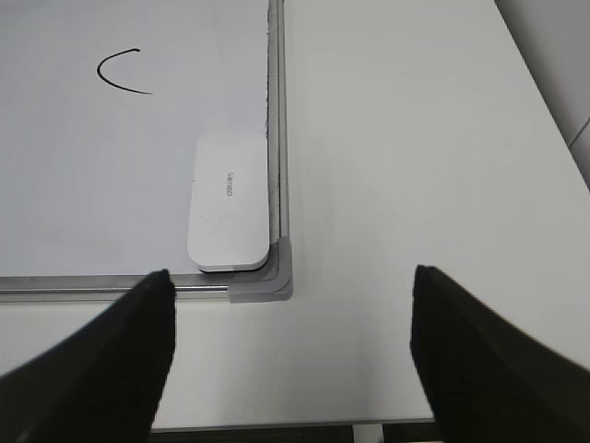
Give me the range from the camera to the eraser at (229,202). Report lengths in cm. Roughly is fine. Number only.
38
Is the surface at (7,72) less than 30 centimeters away from where the picture was taken?
No.
Distance from camera to the surface at (126,260): does it exceed 80 centimeters?
No.
Any idea how far the eraser at (229,202) is from the surface at (255,15) (cm)? Roughly is fine. Number only.
27
From the camera's point of view, is the surface at (255,15) or the surface at (253,87) farther away?
surface at (255,15)
